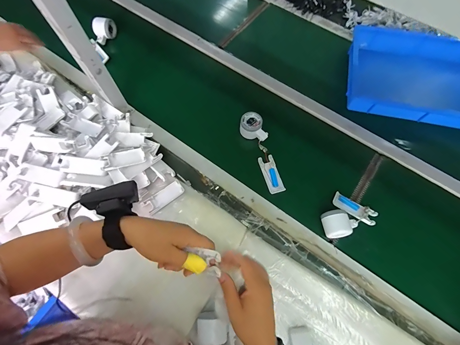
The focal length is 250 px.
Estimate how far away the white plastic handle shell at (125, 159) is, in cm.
60.0
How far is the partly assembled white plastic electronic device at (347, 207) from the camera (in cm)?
57.8
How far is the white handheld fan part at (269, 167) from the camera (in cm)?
64.6
